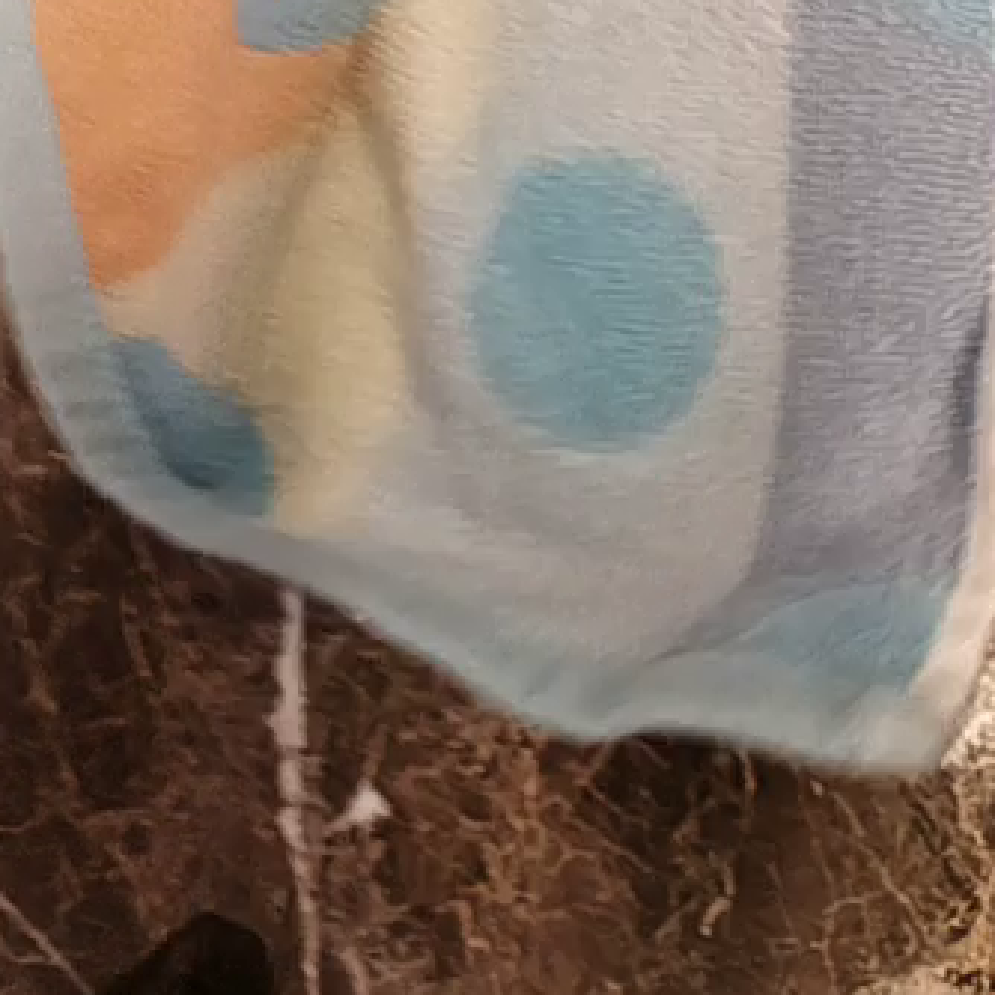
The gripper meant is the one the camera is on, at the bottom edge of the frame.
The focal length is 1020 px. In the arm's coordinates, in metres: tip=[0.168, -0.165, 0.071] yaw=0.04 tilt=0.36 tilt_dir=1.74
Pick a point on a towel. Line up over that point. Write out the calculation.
Towel: at (507, 105)
Where the gripper would land: (671, 749)
Gap right in the picture ≈ -0.022 m
Gap up in the picture ≈ 0.099 m
Picture right, in the arm's axes = (cos(yaw), sin(yaw)) = (cos(0.04), sin(0.04)) = (0.999, 0.040)
Picture up, in the arm's axes = (-sin(yaw), cos(yaw)) = (-0.040, 0.999)
Move = gap right * picture right + gap up * picture up = -0.022 * (0.999, 0.040) + 0.099 * (-0.040, 0.999) = (-0.026, 0.098) m
Goal = tip + move = (0.168, -0.165) + (-0.026, 0.098) = (0.142, -0.067) m
Distance to move = sqrt((-0.026)^2 + 0.098^2) = 0.101 m
Lined up before moving (within 0.02 m)? 0.101 >= 0.02, so no
